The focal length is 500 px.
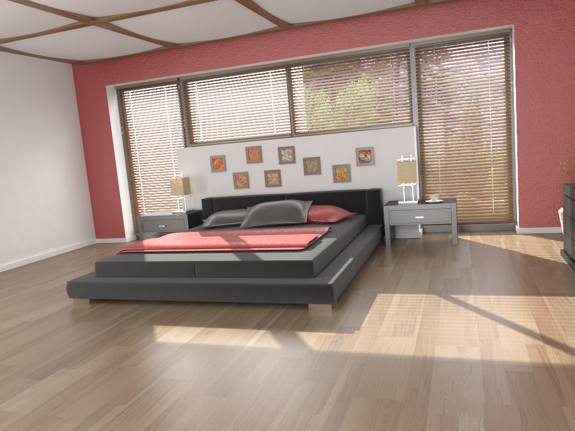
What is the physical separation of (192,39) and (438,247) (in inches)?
135

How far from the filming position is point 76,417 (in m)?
2.18

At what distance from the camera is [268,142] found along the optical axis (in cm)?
582

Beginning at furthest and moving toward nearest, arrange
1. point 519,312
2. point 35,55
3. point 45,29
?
1. point 35,55
2. point 45,29
3. point 519,312

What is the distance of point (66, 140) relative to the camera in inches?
257

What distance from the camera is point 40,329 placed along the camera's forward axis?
343 centimetres

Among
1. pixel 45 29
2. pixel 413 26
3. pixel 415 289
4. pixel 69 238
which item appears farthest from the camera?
pixel 69 238

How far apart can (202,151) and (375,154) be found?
6.97ft

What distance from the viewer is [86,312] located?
3714 millimetres

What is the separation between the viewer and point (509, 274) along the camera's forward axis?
12.3 ft

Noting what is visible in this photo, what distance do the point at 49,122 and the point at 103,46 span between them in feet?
5.03

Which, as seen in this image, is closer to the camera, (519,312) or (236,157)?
(519,312)

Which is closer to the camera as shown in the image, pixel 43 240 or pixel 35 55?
pixel 35 55

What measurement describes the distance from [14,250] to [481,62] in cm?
556

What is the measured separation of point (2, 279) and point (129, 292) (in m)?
2.23

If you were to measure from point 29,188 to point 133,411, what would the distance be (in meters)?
4.61

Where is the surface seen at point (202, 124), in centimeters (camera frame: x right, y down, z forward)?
(-108, -117, 637)

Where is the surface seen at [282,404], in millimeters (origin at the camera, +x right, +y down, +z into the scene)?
(-20, 811, 2138)

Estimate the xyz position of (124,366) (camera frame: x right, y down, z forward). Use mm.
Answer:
(-879, 812, 2683)

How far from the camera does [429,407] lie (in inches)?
79.2

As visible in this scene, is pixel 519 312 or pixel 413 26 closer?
pixel 519 312

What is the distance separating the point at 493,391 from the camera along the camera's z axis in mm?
2089

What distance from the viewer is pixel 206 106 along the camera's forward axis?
6322 mm
